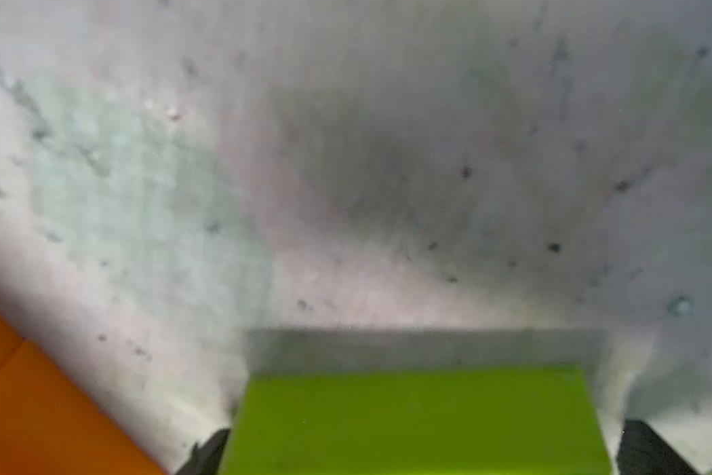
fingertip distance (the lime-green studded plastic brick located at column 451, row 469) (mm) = 24
